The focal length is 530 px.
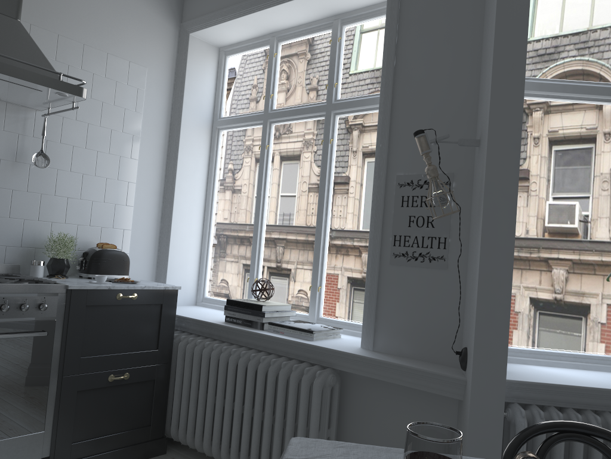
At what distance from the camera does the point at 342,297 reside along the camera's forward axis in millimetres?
3281

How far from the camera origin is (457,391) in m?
2.27

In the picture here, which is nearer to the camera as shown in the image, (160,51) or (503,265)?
(503,265)

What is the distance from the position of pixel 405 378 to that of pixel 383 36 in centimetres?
205

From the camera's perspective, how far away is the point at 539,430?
54.8 inches

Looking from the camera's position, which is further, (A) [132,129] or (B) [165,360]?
(A) [132,129]

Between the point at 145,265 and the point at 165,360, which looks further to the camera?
the point at 145,265

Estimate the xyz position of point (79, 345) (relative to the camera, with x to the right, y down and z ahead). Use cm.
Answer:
(-121, 62, 283)

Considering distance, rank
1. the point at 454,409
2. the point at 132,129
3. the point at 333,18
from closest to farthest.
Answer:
the point at 454,409 → the point at 333,18 → the point at 132,129

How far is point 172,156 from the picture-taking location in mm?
3939

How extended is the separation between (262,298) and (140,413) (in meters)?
0.99

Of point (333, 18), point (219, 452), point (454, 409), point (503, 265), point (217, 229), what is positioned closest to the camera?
point (503, 265)

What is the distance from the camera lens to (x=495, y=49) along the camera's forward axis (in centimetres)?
216

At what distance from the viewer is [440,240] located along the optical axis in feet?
8.28

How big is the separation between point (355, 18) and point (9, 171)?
2.31m

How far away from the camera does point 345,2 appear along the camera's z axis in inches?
129

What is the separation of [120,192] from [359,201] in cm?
167

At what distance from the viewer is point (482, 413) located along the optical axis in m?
2.08

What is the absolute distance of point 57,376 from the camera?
275cm

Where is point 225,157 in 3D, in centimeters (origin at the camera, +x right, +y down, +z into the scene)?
(-62, -56, 410)

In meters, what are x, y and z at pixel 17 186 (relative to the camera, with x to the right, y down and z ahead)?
(-1.71, -0.26, 3.14)

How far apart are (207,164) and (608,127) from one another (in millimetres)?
2720

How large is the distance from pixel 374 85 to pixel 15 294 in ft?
7.58
